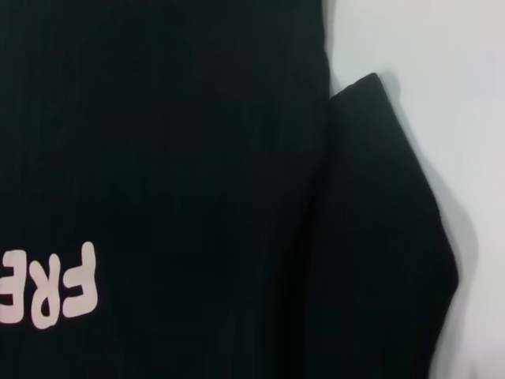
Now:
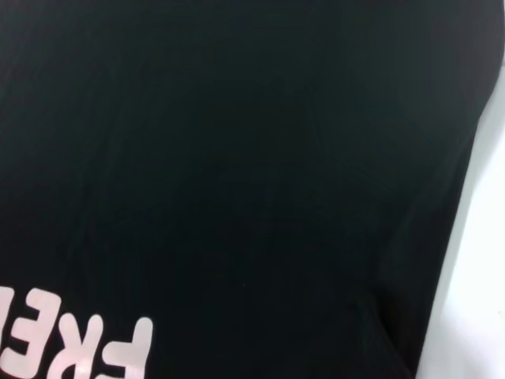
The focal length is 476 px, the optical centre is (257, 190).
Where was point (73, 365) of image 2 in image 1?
[46, 298]
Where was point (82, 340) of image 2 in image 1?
[48, 277]
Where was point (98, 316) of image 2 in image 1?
[54, 254]
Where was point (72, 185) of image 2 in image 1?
[12, 160]
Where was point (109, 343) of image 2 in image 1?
[66, 271]
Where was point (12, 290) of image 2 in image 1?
out of view
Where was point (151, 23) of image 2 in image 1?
out of view
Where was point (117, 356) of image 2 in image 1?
[74, 279]
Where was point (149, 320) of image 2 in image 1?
[89, 242]
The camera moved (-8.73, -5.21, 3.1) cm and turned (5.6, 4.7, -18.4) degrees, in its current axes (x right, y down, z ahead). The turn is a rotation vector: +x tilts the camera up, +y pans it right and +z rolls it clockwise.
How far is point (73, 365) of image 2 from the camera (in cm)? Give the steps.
Same point in image 1: (46, 298)
Lens distortion: small
Corrected for the turn = (46, 298) rotated by (-5.6, -4.7, 18.4) degrees = (-40, 269)
Parallax in x = -40 - 73 = -113 px
Pixels from centre = -40 - 257 = -297 px
Depth = (focal length * move right - pixels from centre * move ahead) / parallax = (476 * (-8.73) - (-297) * 3.1) / (-113) = (-4155.48 - (-920.7)) / (-113) = -3234.78 / (-113) = 28.6 cm
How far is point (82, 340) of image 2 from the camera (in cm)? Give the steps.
Same point in image 1: (48, 277)
Lens distortion: small
Corrected for the turn = (48, 277) rotated by (-5.6, -4.7, 18.4) degrees = (-30, 248)
Parallax in x = -30 - 82 = -112 px
Pixels from centre = -30 - 257 = -287 px
Depth = (focal length * move right - pixels from centre * move ahead) / parallax = (476 * (-8.73) - (-287) * 3.1) / (-112) = (-4155.48 - (-889.7)) / (-112) = -3265.78 / (-112) = 29.2 cm
